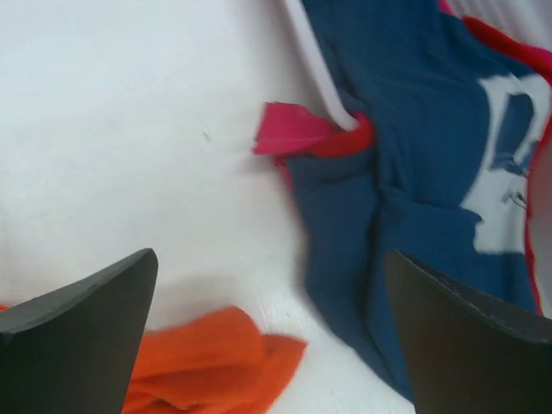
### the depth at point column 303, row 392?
37.4 cm

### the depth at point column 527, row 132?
37.4 cm

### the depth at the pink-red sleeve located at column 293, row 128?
41.1 cm

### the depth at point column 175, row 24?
47.0 cm

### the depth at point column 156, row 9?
47.2 cm

